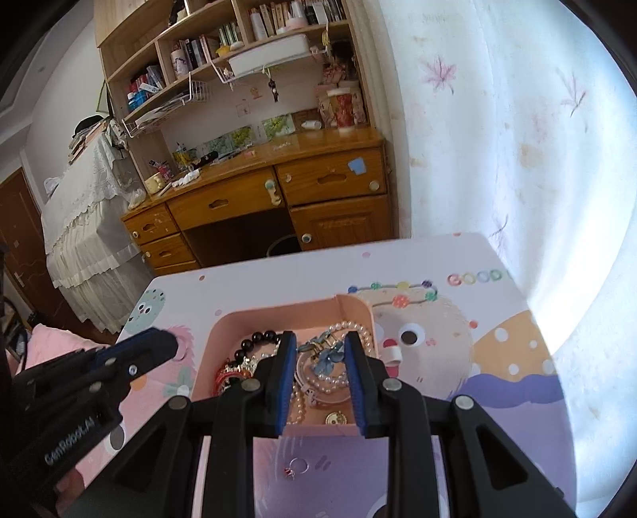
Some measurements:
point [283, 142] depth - 88.7 centimeters
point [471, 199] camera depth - 33.7 centimeters
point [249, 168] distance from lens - 70.8 centimeters
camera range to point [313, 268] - 36.1 centimeters
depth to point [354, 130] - 79.0 centimeters
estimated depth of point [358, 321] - 25.2 centimeters
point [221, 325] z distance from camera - 26.0 centimeters
